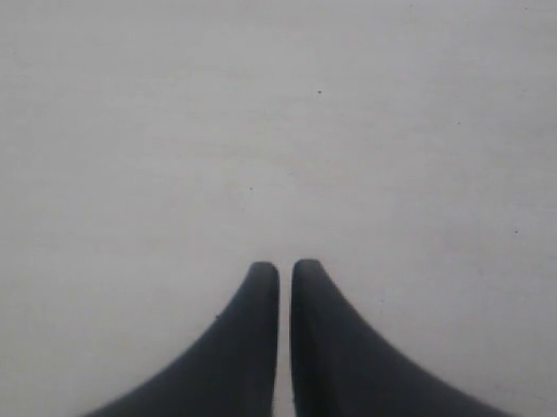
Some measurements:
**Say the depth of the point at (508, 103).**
16.5 inches

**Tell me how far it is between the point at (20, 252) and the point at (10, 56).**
9.4 inches

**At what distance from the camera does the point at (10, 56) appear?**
18.3 inches

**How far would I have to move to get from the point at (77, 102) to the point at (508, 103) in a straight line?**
13.5 inches

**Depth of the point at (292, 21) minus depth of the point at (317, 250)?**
8.1 inches

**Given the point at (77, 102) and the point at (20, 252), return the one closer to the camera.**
The point at (20, 252)

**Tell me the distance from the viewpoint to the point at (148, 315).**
11.0 inches

